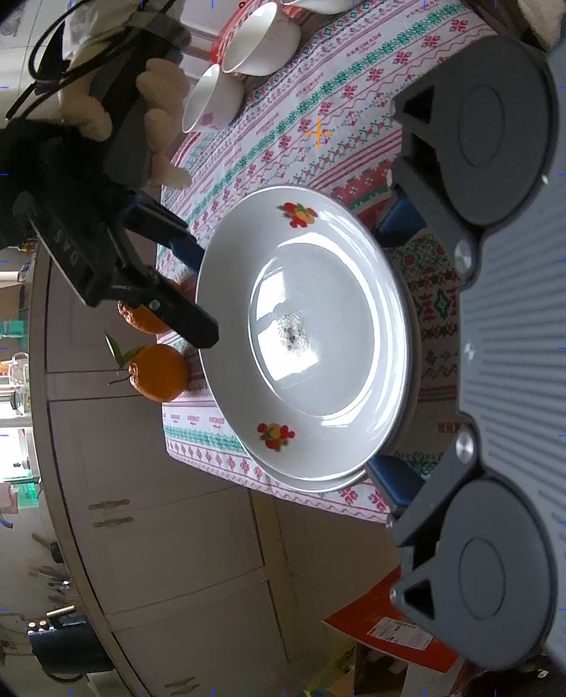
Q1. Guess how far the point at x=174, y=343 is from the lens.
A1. Estimated at 18 inches.

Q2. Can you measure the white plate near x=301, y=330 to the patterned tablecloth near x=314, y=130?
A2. Somewhere around 7 inches.

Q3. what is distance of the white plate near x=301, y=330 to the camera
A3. I'd estimate 8 inches.

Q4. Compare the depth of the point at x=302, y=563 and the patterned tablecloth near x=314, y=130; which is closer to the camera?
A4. The patterned tablecloth near x=314, y=130, I think.

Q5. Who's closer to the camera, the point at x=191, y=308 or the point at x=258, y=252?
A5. The point at x=191, y=308 is nearer the lens.

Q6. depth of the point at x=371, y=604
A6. Somewhere near 22 inches.

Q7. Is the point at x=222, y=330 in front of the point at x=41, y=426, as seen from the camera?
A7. Yes

